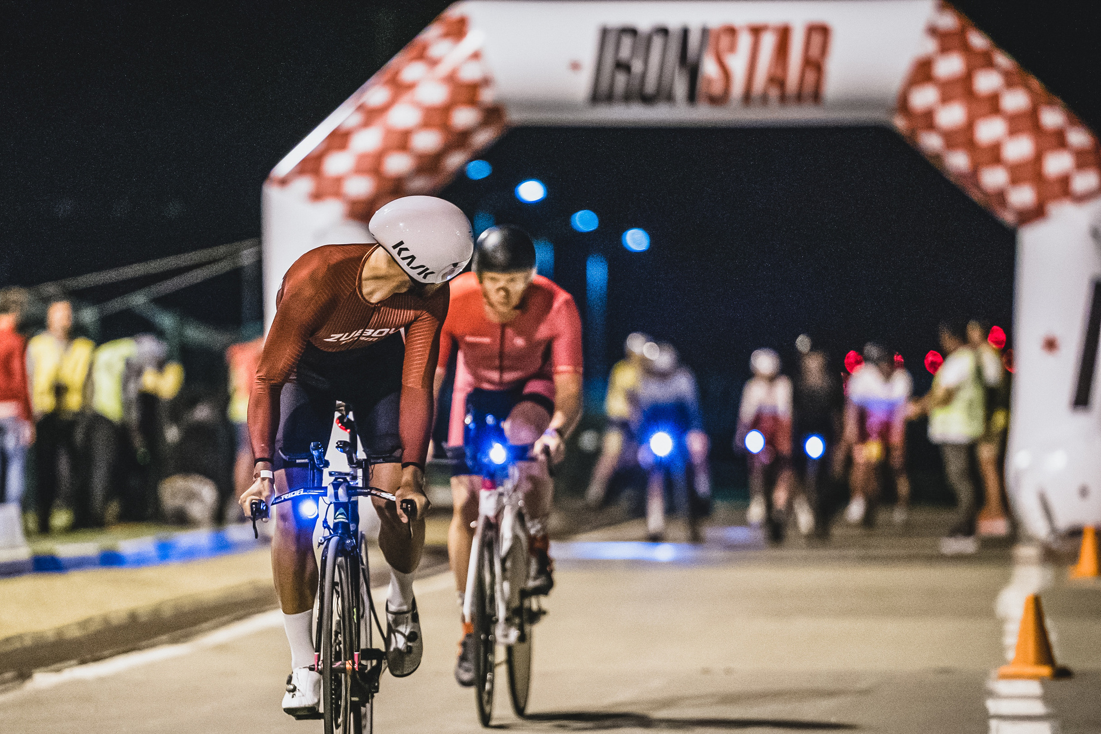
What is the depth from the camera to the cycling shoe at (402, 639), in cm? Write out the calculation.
Edges: (411, 603), (411, 673)
True size across the view: about 18.8 cm
Size in the image = 673 - 603 = 70 px
Focal length: about 7530 px
Distance from the camera = focal length * true size / size in the image = 7530 * 18.8 / 70 = 2022.3 cm
